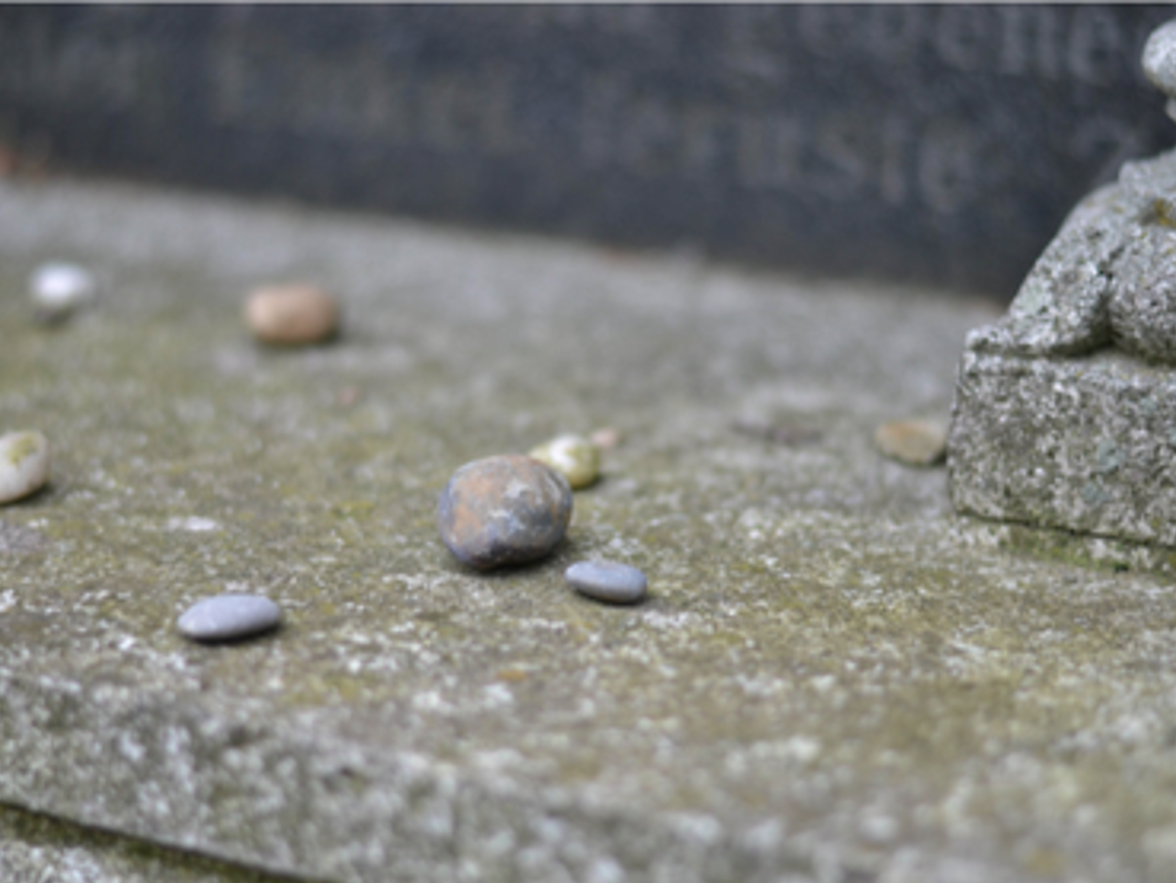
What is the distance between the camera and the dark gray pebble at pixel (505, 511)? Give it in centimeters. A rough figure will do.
48 centimeters.

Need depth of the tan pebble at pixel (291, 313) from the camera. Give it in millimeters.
669 millimeters.

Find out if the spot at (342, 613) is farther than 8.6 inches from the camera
Yes.

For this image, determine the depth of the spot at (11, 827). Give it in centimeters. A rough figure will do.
46 centimeters.

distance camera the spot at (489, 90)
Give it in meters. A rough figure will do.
0.79 meters.

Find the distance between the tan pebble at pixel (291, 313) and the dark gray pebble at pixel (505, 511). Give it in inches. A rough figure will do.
8 inches.

